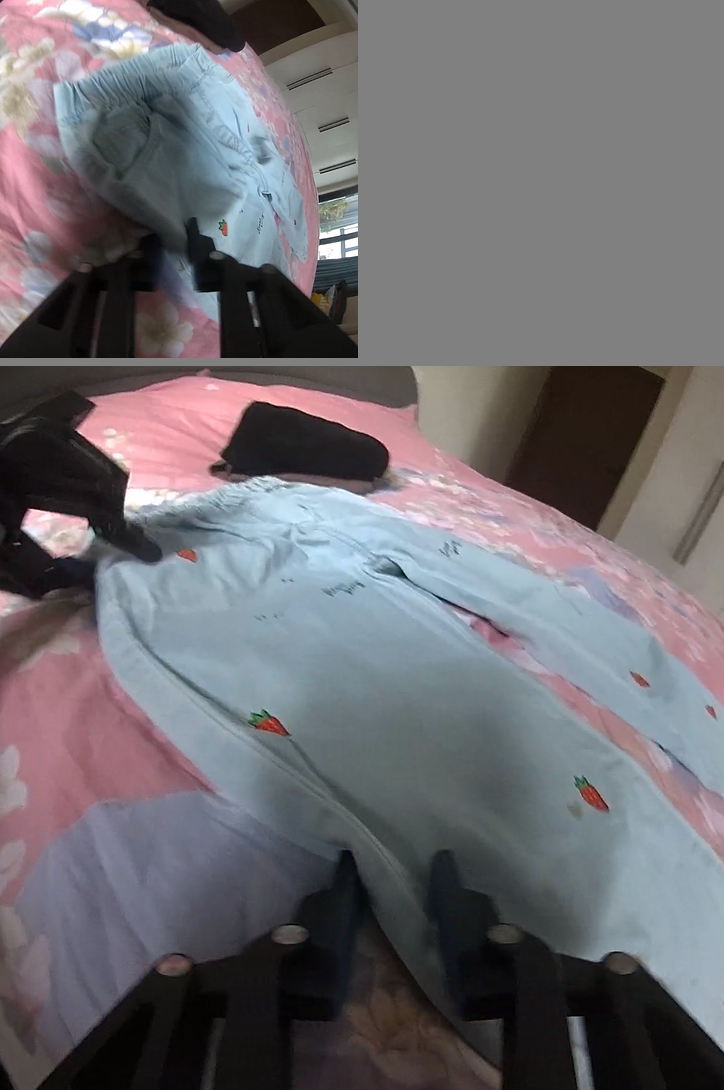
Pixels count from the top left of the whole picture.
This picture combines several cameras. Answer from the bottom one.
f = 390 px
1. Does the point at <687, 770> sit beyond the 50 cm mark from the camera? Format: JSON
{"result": false}
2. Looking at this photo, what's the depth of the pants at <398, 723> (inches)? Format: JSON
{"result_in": 6.4}
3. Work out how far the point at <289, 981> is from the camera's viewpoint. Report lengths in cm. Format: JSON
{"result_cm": 6.3}
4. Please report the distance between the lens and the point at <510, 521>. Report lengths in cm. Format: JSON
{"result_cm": 55.4}
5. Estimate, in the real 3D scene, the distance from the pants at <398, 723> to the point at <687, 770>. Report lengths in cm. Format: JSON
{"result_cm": 22.6}
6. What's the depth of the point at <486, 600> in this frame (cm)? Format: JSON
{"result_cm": 24.9}
